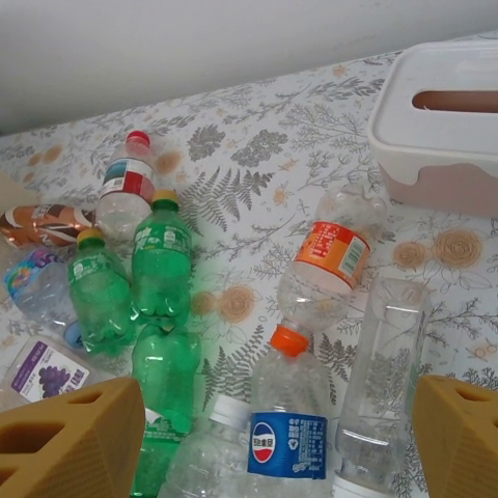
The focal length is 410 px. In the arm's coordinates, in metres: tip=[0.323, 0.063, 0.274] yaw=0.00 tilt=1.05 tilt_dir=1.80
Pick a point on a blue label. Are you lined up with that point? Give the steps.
Blue label: at (287, 441)
Going straight down, the gripper lands at: (398, 460)
Gap right in the image ≈ -0.072 m
Gap up in the image ≈ 0.012 m
Image right, in the arm's axes = (cos(yaw), sin(yaw)) = (cos(0.00), sin(0.00)) = (1.000, 0.000)
Image up, in the arm's axes = (-sin(yaw), cos(yaw)) = (0.000, 1.000)
Move = gap right · image right + gap up · image up = -0.072 · (1.000, 0.000) + 0.012 · (0.000, 1.000) = (-0.072, 0.012) m
New position = tip + move = (0.323, 0.063) + (-0.072, 0.012) = (0.251, 0.075) m
Length of the move = √((-0.072)² + 0.012²) = 0.073 m
Lined up (within 0.02 m)? 0.073 ≥ 0.02, so no
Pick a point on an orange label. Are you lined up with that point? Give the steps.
Orange label: at (331, 248)
Going straight down, the gripper lands at: (398, 460)
Gap right in the image ≈ -0.028 m
Gap up in the image ≈ 0.156 m
Image right, in the arm's axes = (cos(yaw), sin(yaw)) = (cos(0.00), sin(0.00)) = (1.000, 0.000)
Image up, in the arm's axes = (-sin(yaw), cos(yaw)) = (0.000, 1.000)
Move = gap right · image right + gap up · image up = -0.028 · (1.000, 0.000) + 0.156 · (0.000, 1.000) = (-0.028, 0.156) m
New position = tip + move = (0.323, 0.063) + (-0.028, 0.156) = (0.295, 0.219) m
Length of the move = √((-0.028)² + 0.156²) = 0.158 m
Lined up (within 0.02 m)? 0.158 ≥ 0.02, so no
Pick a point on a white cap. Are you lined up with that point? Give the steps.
White cap: at (231, 412)
Going straight down, the gripper lands at: (398, 460)
Gap right in the image ≈ -0.123 m
Gap up in the image ≈ 0.037 m
Image right, in the arm's axes = (cos(yaw), sin(yaw)) = (cos(0.00), sin(0.00)) = (1.000, 0.000)
Image up, in the arm's axes = (-sin(yaw), cos(yaw)) = (0.000, 1.000)
Move = gap right · image right + gap up · image up = -0.123 · (1.000, 0.000) + 0.037 · (0.000, 1.000) = (-0.123, 0.037) m
New position = tip + move = (0.323, 0.063) + (-0.123, 0.037) = (0.200, 0.100) m
Length of the move = √((-0.123)² + 0.037²) = 0.128 m
Lined up (within 0.02 m)? 0.128 ≥ 0.02, so no
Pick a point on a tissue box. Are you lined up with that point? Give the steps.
Tissue box: at (486, 129)
Going straight down, the gripper lands at: (398, 460)
Gap right in the image ≈ 0.104 m
Gap up in the image ≈ 0.216 m
Image right, in the arm's axes = (cos(yaw), sin(yaw)) = (cos(0.00), sin(0.00)) = (1.000, 0.000)
Image up, in the arm's axes = (-sin(yaw), cos(yaw)) = (0.000, 1.000)
Move = gap right · image right + gap up · image up = 0.104 · (1.000, 0.000) + 0.216 · (0.000, 1.000) = (0.104, 0.216) m
New position = tip + move = (0.323, 0.063) + (0.104, 0.216) = (0.427, 0.279) m
Length of the move = √(0.104² + 0.216²) = 0.240 m
Lined up (within 0.02 m)? 0.240 ≥ 0.02, so no
